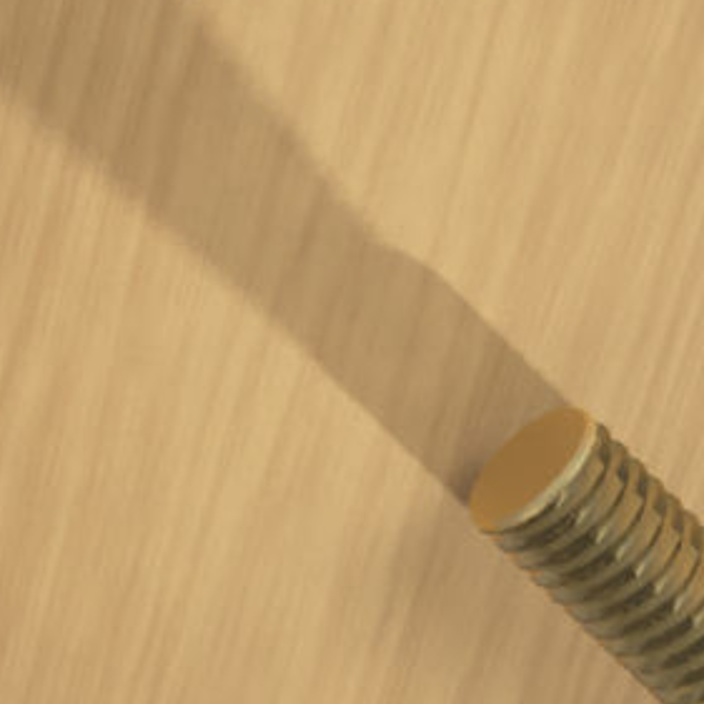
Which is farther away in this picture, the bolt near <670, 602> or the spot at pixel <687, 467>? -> the spot at pixel <687, 467>
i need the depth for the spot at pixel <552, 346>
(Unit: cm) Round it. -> 14 cm
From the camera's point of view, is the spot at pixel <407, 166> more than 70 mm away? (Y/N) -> Y
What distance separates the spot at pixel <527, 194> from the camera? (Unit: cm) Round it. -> 13 cm
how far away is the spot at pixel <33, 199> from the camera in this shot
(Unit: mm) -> 127 mm
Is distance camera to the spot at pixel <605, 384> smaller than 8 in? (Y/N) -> Y
